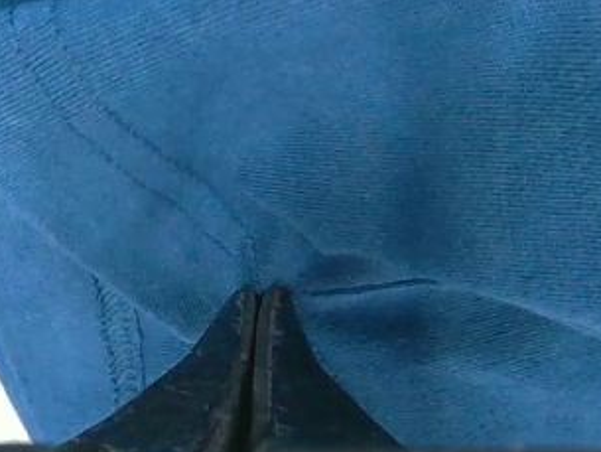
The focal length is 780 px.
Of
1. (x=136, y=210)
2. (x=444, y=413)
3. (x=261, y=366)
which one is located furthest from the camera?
(x=444, y=413)

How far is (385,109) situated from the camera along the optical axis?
0.358ft

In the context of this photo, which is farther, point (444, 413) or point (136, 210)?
point (444, 413)

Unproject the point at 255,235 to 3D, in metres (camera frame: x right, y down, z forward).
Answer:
(-0.008, 0.002, 0.130)

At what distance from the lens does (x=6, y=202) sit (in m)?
0.124

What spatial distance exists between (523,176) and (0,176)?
7.7cm

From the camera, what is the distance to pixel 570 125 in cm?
10.0

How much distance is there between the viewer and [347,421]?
0.281ft

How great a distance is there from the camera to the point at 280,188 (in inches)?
4.74

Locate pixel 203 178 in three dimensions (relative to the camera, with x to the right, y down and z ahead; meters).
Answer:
(-0.015, -0.007, 0.122)

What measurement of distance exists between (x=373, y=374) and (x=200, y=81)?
0.066 metres

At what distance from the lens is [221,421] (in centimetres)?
8.6

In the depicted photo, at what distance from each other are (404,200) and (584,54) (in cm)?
3.3

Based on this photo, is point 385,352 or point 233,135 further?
point 385,352

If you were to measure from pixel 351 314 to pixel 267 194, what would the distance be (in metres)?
0.031

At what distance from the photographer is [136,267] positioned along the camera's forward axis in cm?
13.4

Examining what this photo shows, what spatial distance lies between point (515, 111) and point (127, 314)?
85mm

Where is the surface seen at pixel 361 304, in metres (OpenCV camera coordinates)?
(0.011, 0.014, 0.139)

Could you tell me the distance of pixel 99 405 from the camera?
16.4cm

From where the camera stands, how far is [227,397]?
3.66 inches

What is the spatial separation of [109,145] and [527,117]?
60mm

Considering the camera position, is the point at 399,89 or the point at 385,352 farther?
the point at 385,352

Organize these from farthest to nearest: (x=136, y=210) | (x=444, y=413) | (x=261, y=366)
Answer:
(x=444, y=413), (x=136, y=210), (x=261, y=366)
